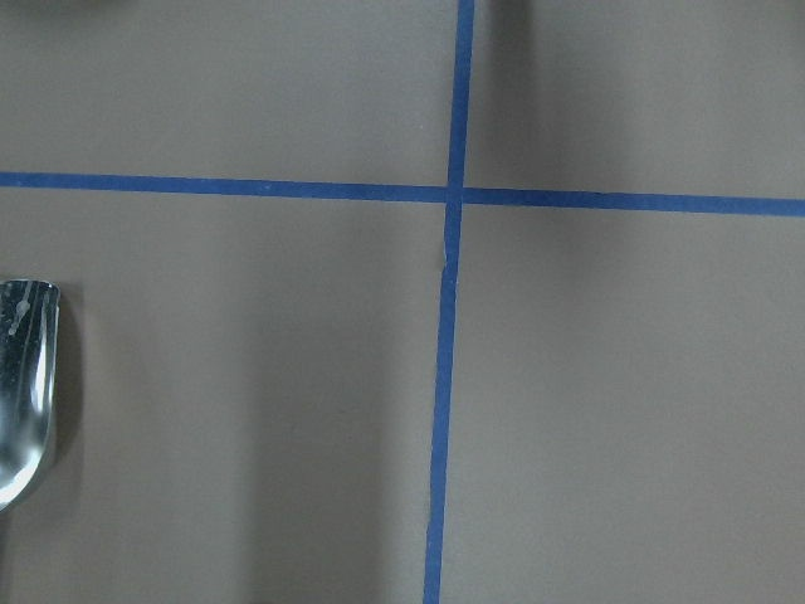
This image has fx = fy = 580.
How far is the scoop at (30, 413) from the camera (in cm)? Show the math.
Physical size ~ 13.2 cm
Edge pixels: (30, 279), (30, 491)
Size in pixels = 491 - 279 = 212 px
Distance from the camera = focal length * physical size / size in pixels = 580 * 13.2 / 212 = 36.1 cm
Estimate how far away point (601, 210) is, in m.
0.350
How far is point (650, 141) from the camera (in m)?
0.348
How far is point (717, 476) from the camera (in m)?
0.344
